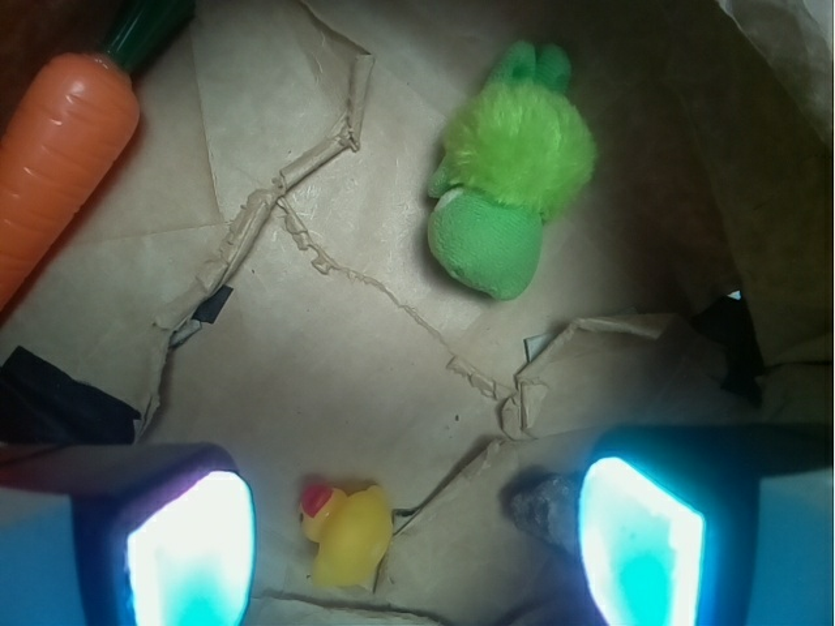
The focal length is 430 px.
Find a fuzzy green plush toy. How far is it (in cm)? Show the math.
Position in the image: (517, 162)
Edge pixels: (450, 272), (569, 63)
Size in pixels = √((569 - 450)² + (272 - 63)²) = 241 px
Actual size ≈ 7.1 cm
Distance from the camera = focal length × actual size / size in pixels = 430 × 7.1 / 241 = 12.7 cm
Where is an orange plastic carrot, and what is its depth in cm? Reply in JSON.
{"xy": [76, 116], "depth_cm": 10.7}
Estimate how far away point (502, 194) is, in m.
0.121
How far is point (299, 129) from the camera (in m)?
0.141
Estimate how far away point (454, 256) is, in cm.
12.9
